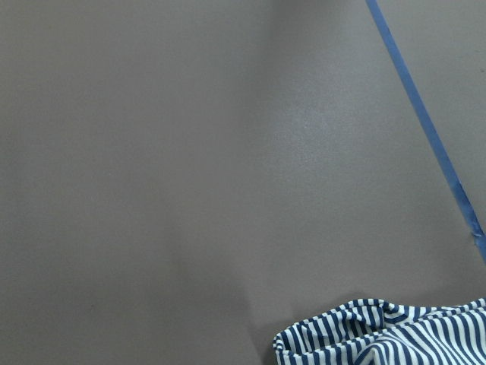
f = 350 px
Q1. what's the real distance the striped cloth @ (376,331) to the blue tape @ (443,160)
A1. about 14.4 centimeters

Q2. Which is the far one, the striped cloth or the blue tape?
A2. the blue tape

